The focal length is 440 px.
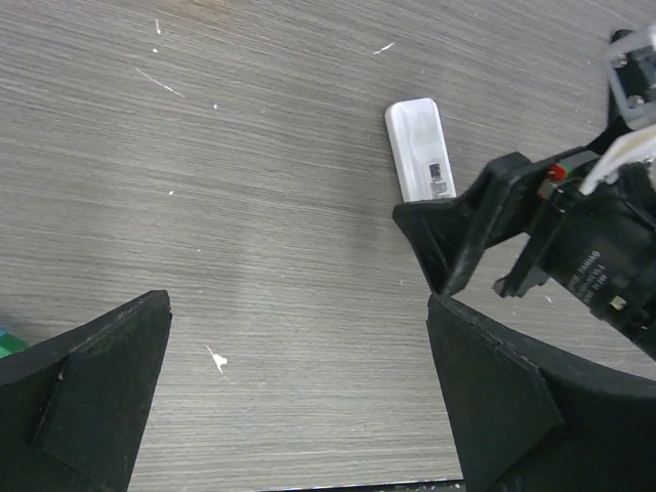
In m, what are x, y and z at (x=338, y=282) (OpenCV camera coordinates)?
(0.008, 0.030, 0.366)

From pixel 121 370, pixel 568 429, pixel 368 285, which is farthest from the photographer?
pixel 368 285

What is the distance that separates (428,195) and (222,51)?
20.2 cm

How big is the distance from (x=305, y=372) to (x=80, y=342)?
0.276 m

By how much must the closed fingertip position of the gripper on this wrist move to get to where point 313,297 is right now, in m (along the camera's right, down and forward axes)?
(-0.001, 0.023, 0.208)

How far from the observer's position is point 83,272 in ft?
0.948

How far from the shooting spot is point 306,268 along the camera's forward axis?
1.164 feet

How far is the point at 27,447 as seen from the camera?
0.070 metres

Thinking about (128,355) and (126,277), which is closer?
(128,355)

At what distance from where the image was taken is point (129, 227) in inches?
11.85

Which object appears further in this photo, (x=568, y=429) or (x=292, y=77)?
(x=292, y=77)

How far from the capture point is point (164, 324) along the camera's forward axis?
14.1cm

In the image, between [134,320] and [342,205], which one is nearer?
[134,320]

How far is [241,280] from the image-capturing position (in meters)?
0.334

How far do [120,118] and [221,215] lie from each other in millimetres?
97

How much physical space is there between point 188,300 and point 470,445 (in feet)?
0.812

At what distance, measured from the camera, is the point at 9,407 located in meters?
0.066

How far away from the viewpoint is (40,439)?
7.4 cm

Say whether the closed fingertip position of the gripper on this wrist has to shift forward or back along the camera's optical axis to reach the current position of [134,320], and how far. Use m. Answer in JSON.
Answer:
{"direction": "back", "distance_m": 0.034}

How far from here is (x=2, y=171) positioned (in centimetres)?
27.0

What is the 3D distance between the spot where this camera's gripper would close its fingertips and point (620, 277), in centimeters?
17.1

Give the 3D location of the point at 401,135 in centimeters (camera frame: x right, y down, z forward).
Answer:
(6.0, -9.2, 37.2)

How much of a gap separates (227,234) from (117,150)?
9.6 centimetres

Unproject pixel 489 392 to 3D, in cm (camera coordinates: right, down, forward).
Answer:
(3.6, 3.3, 10.1)

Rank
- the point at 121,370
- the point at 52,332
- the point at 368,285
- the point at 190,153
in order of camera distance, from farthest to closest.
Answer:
the point at 368,285 > the point at 190,153 > the point at 52,332 > the point at 121,370

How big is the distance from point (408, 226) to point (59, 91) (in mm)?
251

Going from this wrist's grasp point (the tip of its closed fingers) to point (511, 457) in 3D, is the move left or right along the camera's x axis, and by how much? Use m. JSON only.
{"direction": "right", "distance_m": 0.048}
